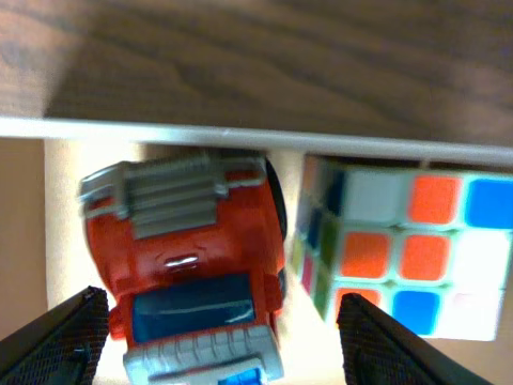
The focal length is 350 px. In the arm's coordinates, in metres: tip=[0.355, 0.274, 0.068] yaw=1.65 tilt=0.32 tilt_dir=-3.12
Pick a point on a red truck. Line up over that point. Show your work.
Red truck: pixel (187, 257)
Where the gripper would land: (220, 318)
Gap right in the picture: about -0.009 m
Gap up in the picture: about 0.016 m
Picture right, in the arm's axes = (cos(yaw), sin(yaw)) = (cos(1.65), sin(1.65)) = (-0.079, 0.997)
Picture up, in the arm's axes = (-sin(yaw), cos(yaw)) = (-0.997, -0.079)
Move = gap right * picture right + gap up * picture up = -0.009 * (-0.079, 0.997) + 0.016 * (-0.997, -0.079) = (-0.015, -0.010) m
Goal = tip + move = (0.355, 0.274) + (-0.015, -0.010) = (0.340, 0.264) m
Distance to move = sqrt((-0.015)^2 + (-0.010)^2) = 0.018 m
Already lined up (within 0.02 m)? 0.018 < 0.02, so yes
